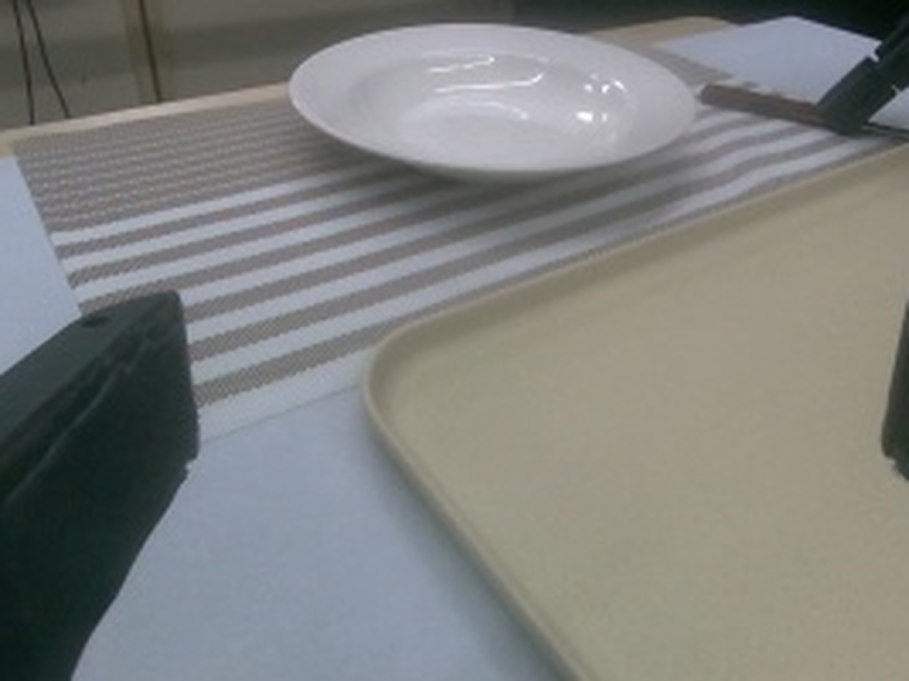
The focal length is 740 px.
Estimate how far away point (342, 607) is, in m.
0.181
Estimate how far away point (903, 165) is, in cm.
40.0
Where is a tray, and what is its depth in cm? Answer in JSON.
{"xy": [631, 410], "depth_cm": 23.9}
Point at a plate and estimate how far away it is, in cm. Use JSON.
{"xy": [495, 103], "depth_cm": 44.6}
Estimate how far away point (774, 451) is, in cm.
22.7
